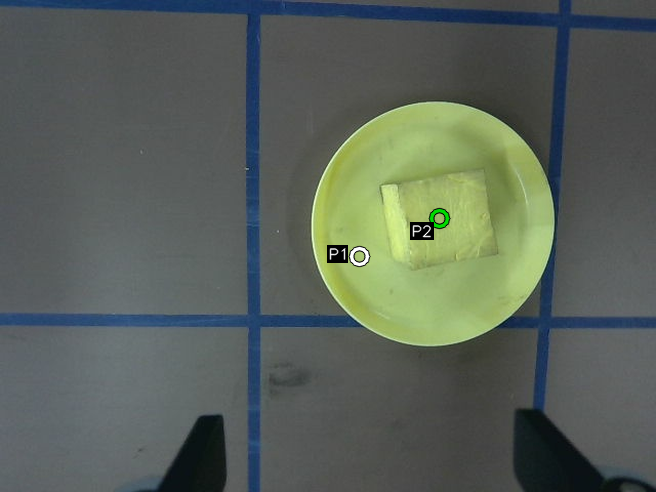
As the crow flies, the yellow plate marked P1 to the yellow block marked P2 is 7.5 centimetres.
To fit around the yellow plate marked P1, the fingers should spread 18.6 centimetres.
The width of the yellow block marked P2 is 7.6 centimetres.
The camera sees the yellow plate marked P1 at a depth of 37.1 centimetres.
